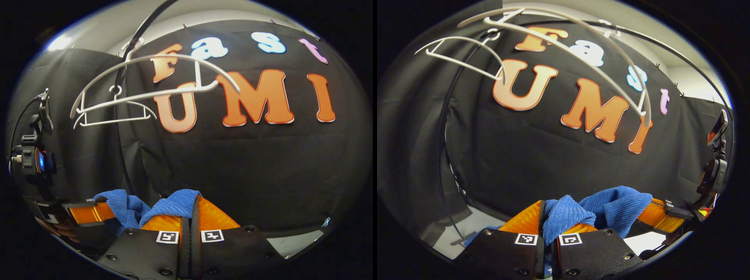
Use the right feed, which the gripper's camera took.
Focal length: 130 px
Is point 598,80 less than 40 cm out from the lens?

no

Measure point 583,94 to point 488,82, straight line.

54 cm

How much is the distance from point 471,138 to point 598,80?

84 cm

